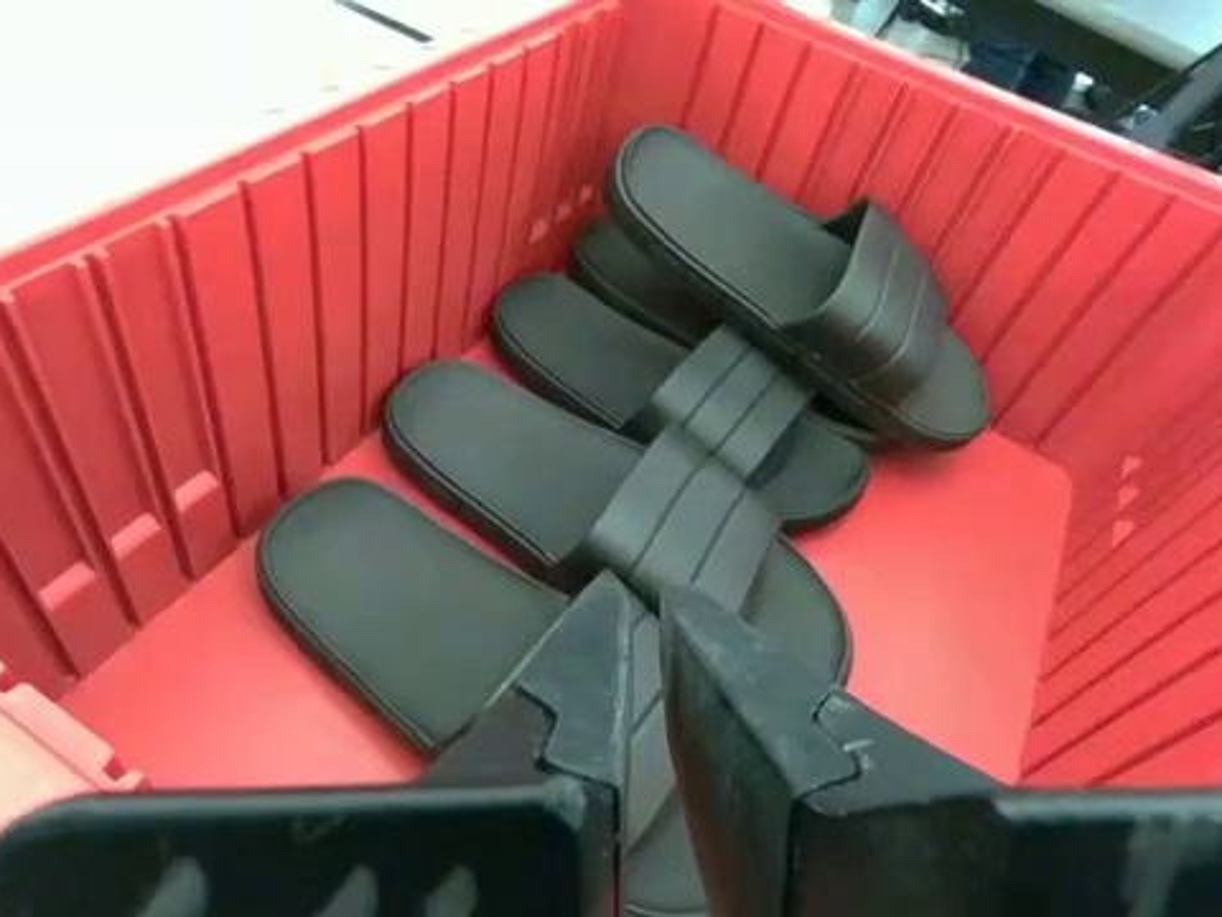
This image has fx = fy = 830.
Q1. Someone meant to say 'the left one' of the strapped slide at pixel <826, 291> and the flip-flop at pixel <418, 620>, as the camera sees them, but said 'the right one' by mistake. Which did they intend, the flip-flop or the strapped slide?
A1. The flip-flop.

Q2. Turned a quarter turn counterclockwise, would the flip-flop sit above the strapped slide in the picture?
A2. No.

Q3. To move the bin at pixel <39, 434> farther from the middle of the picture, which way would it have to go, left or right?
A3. Left.

